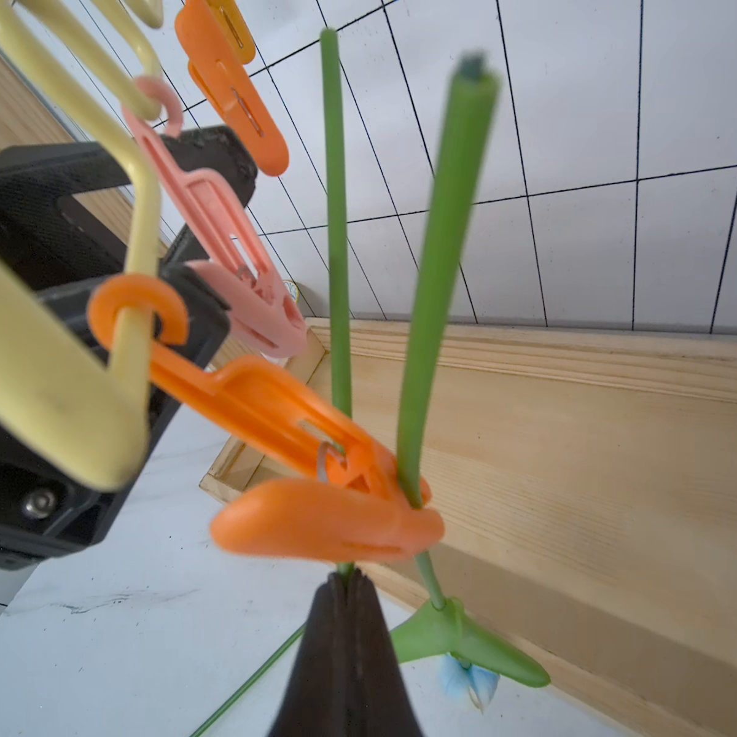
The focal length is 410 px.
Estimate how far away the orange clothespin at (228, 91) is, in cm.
11.6
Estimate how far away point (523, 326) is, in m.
0.47
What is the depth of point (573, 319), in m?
0.43
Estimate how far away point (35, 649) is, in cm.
48.8
